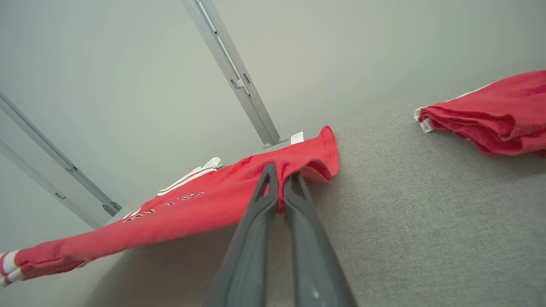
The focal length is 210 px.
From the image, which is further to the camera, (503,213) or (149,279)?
(149,279)

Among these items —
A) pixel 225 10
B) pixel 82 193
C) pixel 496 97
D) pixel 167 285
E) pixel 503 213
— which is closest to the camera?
pixel 503 213

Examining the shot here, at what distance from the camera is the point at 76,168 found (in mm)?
1047

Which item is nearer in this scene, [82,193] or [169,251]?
[169,251]

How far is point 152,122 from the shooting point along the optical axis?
33.12 inches

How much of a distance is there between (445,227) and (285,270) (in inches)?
5.93

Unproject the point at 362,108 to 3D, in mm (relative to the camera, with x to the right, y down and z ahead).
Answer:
(294, -142, 689)

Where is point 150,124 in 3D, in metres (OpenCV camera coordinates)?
(-0.497, -0.113, 0.847)

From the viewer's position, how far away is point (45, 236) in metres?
0.74

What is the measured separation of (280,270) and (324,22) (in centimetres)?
62.3

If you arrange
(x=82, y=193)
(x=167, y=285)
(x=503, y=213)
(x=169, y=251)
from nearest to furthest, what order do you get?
1. (x=503, y=213)
2. (x=167, y=285)
3. (x=169, y=251)
4. (x=82, y=193)

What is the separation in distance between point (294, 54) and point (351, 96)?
22.5 centimetres

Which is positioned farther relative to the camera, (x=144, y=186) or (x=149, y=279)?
(x=144, y=186)

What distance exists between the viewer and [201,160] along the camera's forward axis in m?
0.91

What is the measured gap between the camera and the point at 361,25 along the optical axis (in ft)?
1.88

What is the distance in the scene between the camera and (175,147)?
894 mm

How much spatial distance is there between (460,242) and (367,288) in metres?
0.08

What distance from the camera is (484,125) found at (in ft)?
0.58

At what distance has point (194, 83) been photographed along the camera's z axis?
0.73 metres

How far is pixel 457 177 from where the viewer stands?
0.677 feet

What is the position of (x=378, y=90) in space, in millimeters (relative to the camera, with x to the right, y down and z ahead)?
(329, -194, 652)

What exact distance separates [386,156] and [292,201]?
240 mm

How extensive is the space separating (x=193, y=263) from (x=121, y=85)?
2.568 ft
